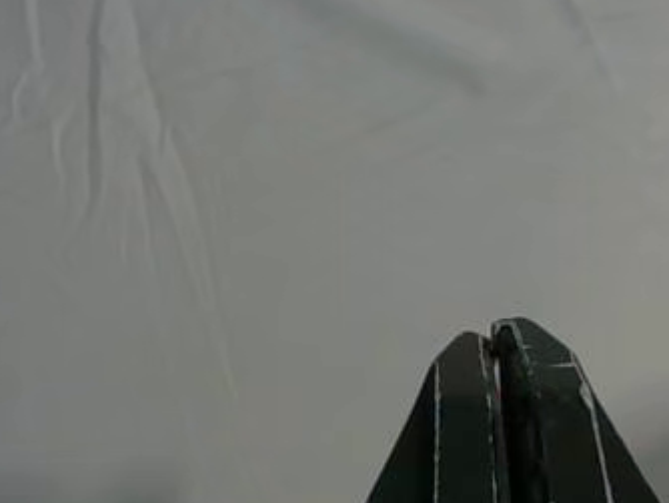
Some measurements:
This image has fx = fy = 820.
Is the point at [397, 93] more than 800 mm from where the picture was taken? Nope
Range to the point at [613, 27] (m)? 0.417
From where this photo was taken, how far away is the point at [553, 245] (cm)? 38.0
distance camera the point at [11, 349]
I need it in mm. 430
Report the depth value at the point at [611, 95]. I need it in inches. 15.8
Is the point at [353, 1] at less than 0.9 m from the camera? Yep
